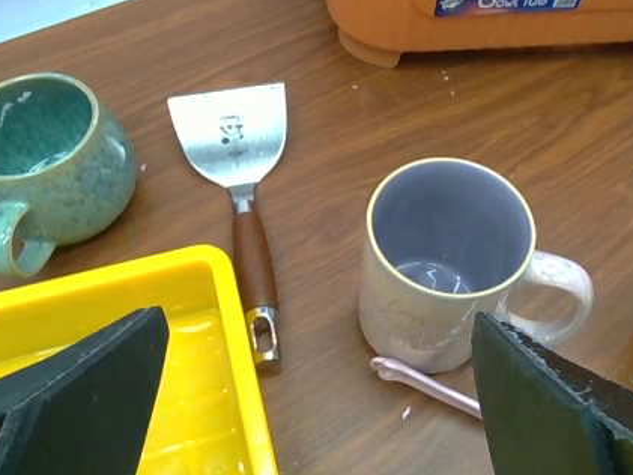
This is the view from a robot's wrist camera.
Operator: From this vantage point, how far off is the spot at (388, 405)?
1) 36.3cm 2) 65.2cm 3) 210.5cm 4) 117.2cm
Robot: 1
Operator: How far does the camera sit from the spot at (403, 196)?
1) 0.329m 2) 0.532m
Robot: 1
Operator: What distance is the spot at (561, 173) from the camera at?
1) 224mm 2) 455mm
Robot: 2
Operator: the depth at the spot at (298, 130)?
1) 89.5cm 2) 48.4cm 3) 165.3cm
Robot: 2
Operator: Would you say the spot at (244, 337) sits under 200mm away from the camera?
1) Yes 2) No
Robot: 2
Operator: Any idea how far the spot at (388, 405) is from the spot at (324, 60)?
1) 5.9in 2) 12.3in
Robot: 2
